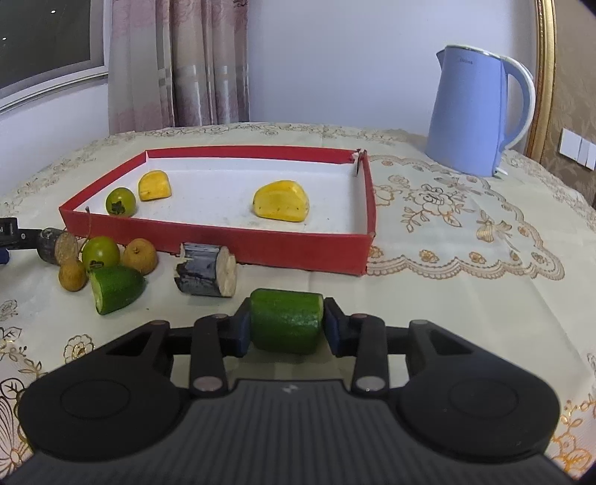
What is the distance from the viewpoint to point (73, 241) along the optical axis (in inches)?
8.04

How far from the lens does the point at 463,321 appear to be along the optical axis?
157 millimetres

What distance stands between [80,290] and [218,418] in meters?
0.202

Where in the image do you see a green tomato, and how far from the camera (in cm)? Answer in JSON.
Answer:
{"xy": [120, 202], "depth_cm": 24.5}

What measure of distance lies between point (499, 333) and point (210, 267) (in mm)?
201

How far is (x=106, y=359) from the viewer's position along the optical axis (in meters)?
0.057

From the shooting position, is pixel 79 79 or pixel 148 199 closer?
pixel 148 199

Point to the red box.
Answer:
[224, 243]

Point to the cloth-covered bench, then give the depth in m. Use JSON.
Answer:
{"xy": [466, 299], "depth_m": 0.174}

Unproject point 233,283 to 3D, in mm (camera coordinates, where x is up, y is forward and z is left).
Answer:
(-32, 186, 38)

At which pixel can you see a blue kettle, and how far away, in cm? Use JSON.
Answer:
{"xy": [473, 112], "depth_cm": 36.1}

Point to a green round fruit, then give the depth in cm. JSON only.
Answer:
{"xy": [101, 254], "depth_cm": 17.9}

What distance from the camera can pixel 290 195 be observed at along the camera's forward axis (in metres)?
0.243

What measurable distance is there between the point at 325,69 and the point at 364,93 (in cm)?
20.1

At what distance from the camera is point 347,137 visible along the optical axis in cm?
53.3

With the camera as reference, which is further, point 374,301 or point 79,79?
point 79,79

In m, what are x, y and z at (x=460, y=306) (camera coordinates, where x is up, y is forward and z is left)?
(-0.050, 0.168, -0.124)

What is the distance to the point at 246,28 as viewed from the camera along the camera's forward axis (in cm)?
106.4

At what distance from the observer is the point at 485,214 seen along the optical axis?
0.275 m

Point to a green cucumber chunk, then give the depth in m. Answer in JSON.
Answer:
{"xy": [286, 322], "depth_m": 0.118}

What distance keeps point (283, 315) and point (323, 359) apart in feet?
0.142

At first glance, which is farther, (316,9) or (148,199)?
(316,9)

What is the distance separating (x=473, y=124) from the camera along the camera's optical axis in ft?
1.214
